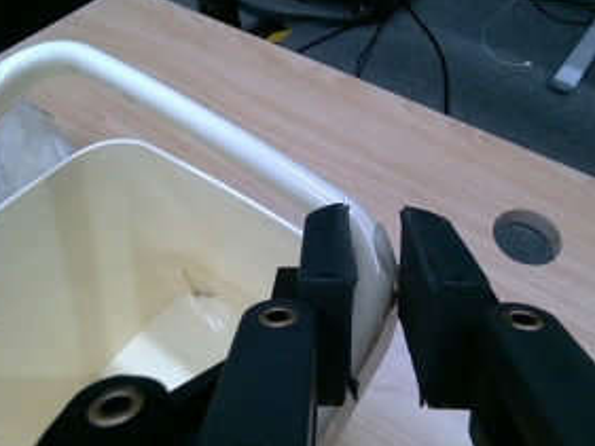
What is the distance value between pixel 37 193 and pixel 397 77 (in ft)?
4.39

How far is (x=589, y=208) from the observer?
0.34 m

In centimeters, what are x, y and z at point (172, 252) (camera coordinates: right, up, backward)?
(-6.9, -1.6, -26.4)

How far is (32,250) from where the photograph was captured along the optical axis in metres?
0.21

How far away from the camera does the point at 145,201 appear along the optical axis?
0.23 metres

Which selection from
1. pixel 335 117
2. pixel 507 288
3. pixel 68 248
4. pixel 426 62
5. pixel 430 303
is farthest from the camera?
pixel 426 62

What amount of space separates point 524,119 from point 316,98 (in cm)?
104.6

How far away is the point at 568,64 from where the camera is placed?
132.7 cm

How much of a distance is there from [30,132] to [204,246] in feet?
0.41

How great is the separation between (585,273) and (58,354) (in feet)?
1.09

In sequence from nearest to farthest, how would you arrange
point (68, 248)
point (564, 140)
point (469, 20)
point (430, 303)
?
point (430, 303)
point (68, 248)
point (564, 140)
point (469, 20)

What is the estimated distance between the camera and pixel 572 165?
114.8cm

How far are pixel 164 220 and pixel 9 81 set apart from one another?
3.96 inches

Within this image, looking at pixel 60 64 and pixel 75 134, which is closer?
pixel 60 64

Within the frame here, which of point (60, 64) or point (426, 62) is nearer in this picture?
point (60, 64)

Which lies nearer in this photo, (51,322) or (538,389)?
(538,389)

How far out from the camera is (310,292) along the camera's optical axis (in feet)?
0.24

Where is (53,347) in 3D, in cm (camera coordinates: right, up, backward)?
(-12.2, -6.3, -24.2)

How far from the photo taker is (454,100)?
51.87 inches

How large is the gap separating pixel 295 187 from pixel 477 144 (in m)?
0.33

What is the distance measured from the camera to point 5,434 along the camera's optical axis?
0.23 meters

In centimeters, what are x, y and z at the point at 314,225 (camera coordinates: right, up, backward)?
(0.3, 0.0, -9.0)

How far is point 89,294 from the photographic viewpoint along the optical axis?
0.25 m
